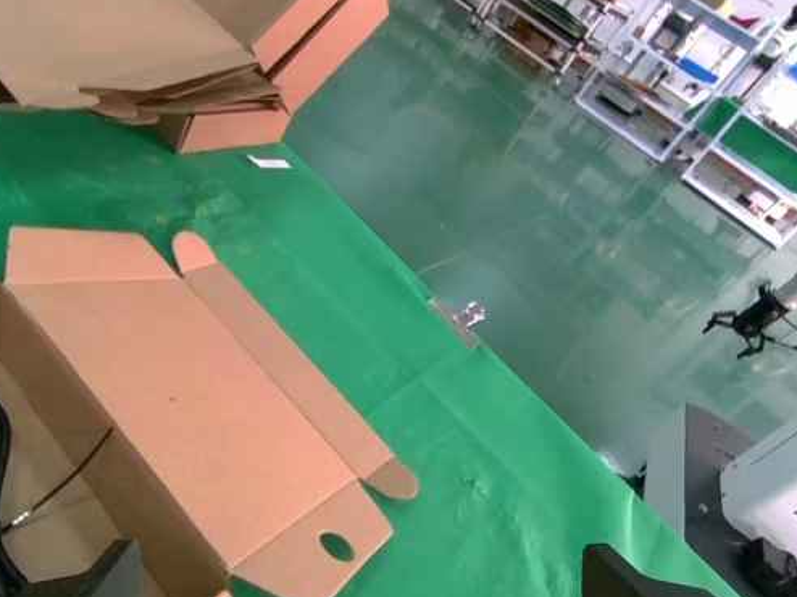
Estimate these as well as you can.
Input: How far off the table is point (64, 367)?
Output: 5.3 cm
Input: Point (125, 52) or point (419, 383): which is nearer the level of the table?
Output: point (419, 383)
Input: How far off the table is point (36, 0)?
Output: 12.8 cm
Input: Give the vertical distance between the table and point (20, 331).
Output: 4.2 cm
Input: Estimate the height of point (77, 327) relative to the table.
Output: 4.8 cm
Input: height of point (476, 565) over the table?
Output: 0.0 cm
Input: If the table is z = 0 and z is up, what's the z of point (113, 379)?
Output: 5.0 cm
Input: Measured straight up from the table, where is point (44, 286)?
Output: 4.7 cm
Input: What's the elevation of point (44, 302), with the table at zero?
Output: 5.1 cm
